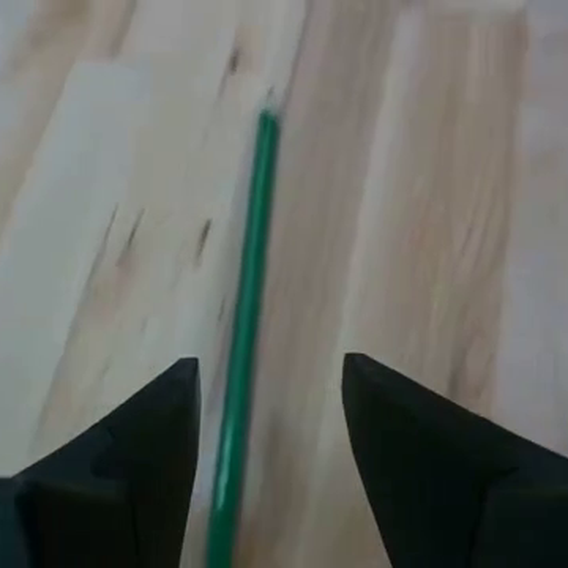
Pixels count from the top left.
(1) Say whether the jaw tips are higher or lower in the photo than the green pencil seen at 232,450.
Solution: higher
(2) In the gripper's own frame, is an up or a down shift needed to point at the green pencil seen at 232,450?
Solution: down
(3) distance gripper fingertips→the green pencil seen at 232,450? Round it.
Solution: ~5 centimeters
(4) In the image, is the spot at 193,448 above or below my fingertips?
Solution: below
